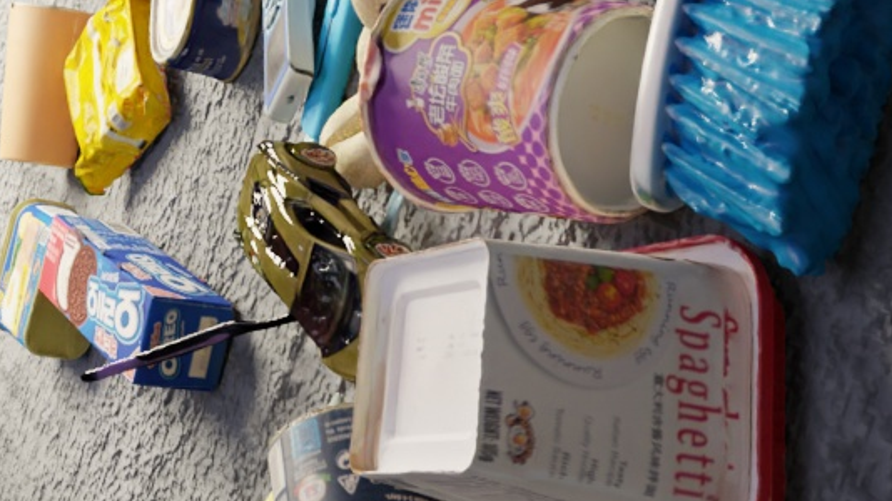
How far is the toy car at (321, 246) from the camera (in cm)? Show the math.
Opposite edges: (261, 142), (353, 379)
Physical size ≈ 12.3 cm
Size in pixels = √((353 - 261)² + (379 - 142)²) = 254 px
Focal length ≈ 1530 px
Distance = focal length × physical size / size in pixels = 1530 × 12.3 / 254 = 74.1 cm
